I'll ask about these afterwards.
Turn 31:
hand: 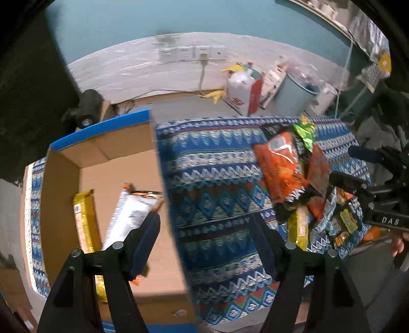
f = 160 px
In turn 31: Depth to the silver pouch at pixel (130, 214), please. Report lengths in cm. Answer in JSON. {"value_cm": 21.2}
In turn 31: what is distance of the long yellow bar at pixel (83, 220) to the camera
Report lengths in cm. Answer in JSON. {"value_cm": 21.8}
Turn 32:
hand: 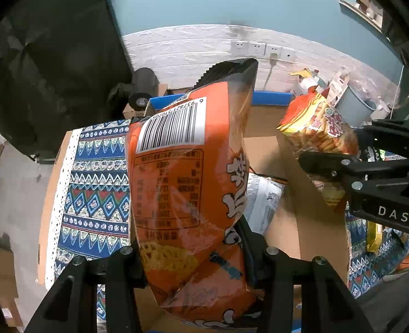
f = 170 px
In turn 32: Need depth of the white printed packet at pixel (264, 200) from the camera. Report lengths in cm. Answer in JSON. {"value_cm": 20.9}
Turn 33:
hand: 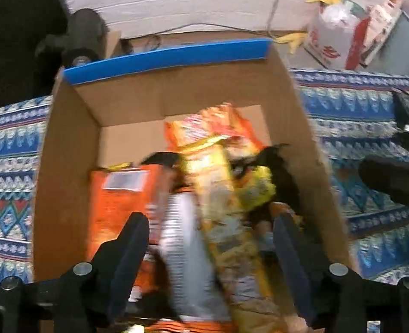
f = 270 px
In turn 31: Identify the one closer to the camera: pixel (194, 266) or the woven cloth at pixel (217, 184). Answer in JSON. {"value": "pixel (194, 266)"}
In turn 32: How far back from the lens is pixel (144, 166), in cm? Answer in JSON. {"value_cm": 6.8}
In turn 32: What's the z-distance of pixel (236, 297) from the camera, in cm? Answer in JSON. {"value_cm": 6.3}
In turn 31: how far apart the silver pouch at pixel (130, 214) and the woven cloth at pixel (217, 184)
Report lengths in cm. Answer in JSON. {"value_cm": 15.8}
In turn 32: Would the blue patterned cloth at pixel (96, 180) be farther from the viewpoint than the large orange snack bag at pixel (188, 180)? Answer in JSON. {"value": true}
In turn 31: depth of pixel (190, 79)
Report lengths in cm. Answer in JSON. {"value_cm": 77.6}
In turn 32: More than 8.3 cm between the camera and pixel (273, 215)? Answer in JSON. {"value": true}
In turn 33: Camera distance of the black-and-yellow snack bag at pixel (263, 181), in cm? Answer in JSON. {"value_cm": 21.9}
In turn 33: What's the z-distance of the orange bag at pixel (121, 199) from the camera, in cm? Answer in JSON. {"value_cm": 19.9}
